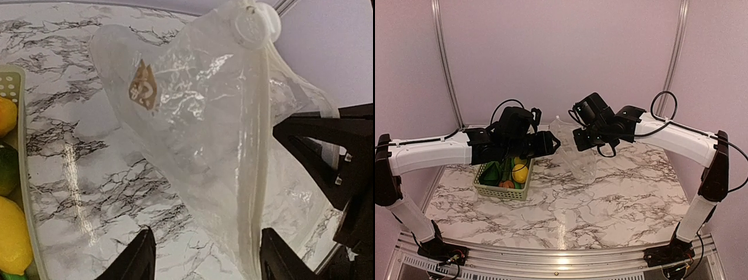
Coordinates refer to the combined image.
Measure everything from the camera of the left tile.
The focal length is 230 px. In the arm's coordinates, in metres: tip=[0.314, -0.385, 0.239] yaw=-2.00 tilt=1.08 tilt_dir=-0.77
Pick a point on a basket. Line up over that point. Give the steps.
Basket: pixel (14, 84)
Where the gripper would land: (117, 240)
Offset right in the image ≈ -0.175 m
Offset up in the image ≈ 0.150 m
Image right, in the arm's axes = (cos(yaw), sin(yaw)) = (cos(-2.00), sin(-2.00)) = (-0.416, -0.909)
Image up, in the arm's axes = (-sin(yaw), cos(yaw)) = (0.909, -0.416)
Move = offset right * image right + offset up * image up = -0.175 * (-0.416, -0.909) + 0.150 * (0.909, -0.416) = (0.209, 0.097) m
New position = tip + move = (0.314, -0.385) + (0.209, 0.097) = (0.523, -0.288) m
Distance to move = sqrt(0.209^2 + 0.097^2) = 0.230 m
Already lined up (within 0.02 m)? 0.230 >= 0.02, so no
